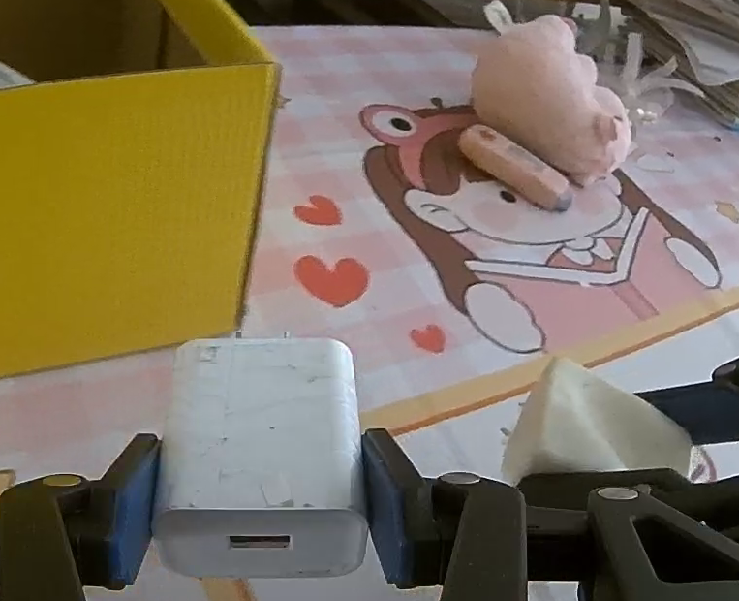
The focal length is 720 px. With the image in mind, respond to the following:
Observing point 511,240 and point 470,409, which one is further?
point 511,240

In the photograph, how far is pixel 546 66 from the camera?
1.359 feet

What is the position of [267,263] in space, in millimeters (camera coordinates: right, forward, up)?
(-46, 325, 17)

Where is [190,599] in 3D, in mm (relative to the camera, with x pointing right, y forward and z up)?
(-54, 208, -94)

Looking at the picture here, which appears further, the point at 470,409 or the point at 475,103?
the point at 475,103

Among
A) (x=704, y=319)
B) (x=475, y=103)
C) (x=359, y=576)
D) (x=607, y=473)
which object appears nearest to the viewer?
(x=607, y=473)

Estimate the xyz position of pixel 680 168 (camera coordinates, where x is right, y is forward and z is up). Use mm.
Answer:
(239, 508, 97)

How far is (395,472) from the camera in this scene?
0.396ft

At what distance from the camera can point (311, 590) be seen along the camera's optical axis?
0.723 ft

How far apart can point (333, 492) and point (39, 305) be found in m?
0.147

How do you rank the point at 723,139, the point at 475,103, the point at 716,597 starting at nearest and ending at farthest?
1. the point at 716,597
2. the point at 475,103
3. the point at 723,139

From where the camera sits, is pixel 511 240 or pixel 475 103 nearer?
pixel 511 240

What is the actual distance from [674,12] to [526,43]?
0.903ft

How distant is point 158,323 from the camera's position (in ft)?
0.863

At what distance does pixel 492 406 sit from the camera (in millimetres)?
297

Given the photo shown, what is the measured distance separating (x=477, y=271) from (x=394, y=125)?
13.2cm

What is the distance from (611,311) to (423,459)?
5.95 inches

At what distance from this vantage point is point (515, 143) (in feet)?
1.385

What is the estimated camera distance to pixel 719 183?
50.8 centimetres

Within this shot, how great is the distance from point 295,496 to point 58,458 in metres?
0.137

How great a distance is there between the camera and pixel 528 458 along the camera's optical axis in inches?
7.59

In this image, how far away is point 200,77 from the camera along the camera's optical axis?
0.197 meters

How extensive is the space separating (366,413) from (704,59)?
0.475m
